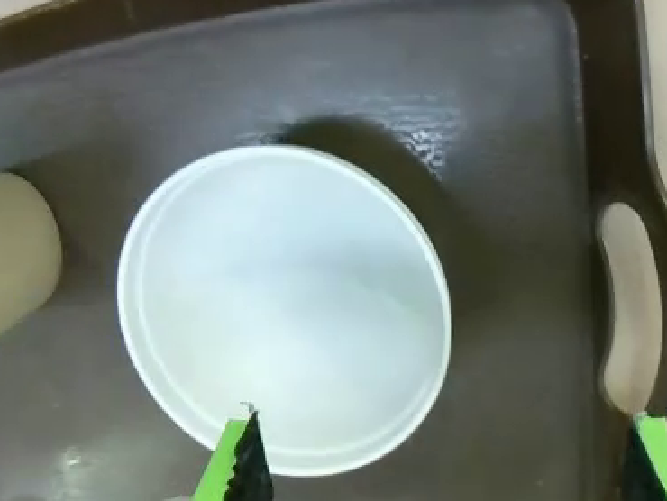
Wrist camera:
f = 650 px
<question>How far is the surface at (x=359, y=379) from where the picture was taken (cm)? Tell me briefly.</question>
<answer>It's 25.6 cm away.</answer>
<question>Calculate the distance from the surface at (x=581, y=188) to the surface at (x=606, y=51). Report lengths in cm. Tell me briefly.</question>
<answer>The distance is about 5.3 cm.</answer>
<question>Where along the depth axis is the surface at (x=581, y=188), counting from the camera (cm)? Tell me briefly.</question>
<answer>23.0 cm from the camera.</answer>
